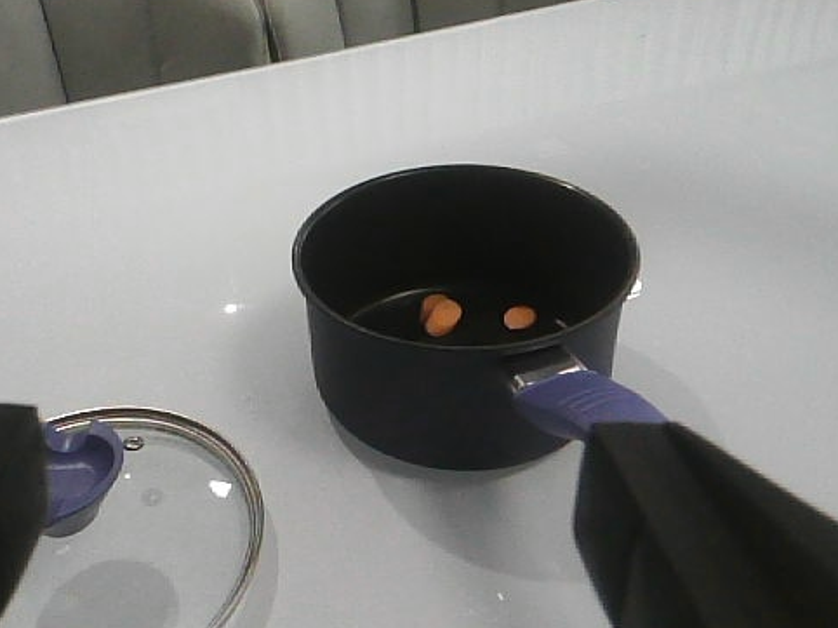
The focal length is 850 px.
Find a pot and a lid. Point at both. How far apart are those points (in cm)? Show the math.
Pot: pixel (487, 394), depth ≈ 37.4 cm
Lid: pixel (120, 599), depth ≈ 37.9 cm
Difference in the image plane ≈ 18.5 cm
Depth difference = 37.9 - 37.4 = 0.5 cm
Total distance = √(difference in the image plane² + depth difference²) = √(18.5² + 0.5²) = 18.5 cm
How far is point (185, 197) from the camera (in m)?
0.68
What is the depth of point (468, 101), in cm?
78.7
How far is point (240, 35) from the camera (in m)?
1.06
